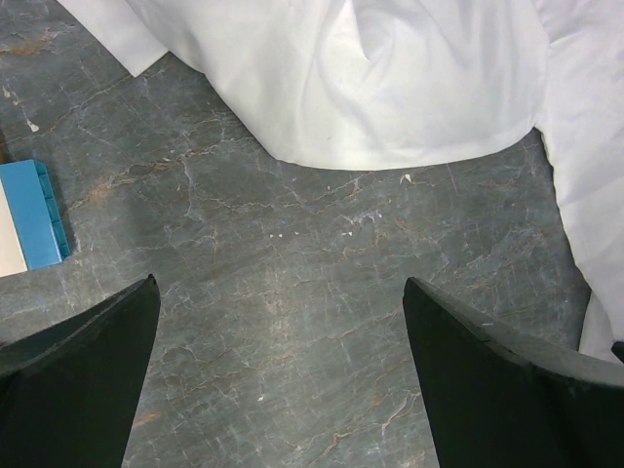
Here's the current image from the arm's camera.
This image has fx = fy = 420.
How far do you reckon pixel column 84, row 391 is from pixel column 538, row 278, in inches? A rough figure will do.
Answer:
Around 18 inches.
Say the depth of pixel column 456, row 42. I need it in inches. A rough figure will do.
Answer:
I'd estimate 15 inches.
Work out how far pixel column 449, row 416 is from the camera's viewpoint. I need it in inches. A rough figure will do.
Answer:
It's 4 inches away.
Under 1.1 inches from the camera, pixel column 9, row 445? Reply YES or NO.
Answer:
NO
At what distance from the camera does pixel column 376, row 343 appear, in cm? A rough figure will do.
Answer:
Looks like 37 centimeters.
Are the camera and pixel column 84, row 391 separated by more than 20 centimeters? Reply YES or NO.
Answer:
NO
